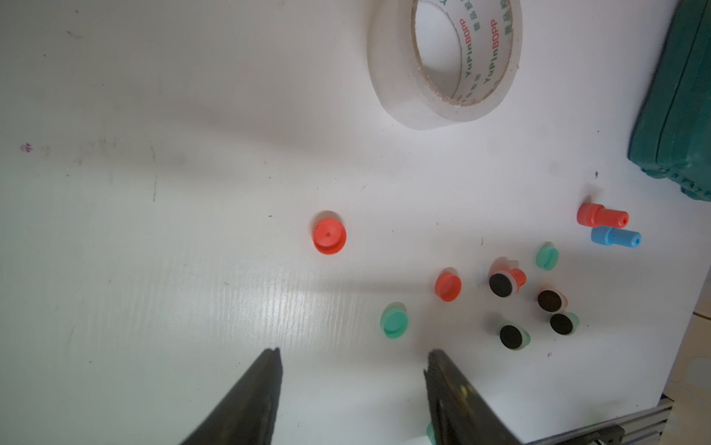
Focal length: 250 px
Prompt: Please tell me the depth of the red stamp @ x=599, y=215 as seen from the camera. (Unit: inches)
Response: 11.2 in

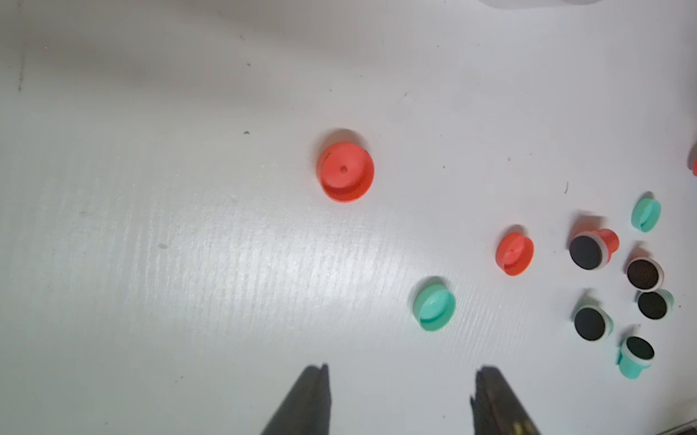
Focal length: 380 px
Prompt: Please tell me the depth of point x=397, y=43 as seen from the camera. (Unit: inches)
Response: 6.6 in

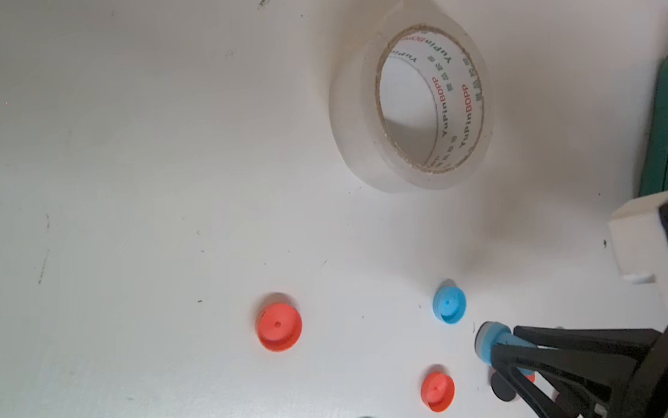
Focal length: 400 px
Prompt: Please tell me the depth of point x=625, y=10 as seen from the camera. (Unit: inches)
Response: 15.2 in

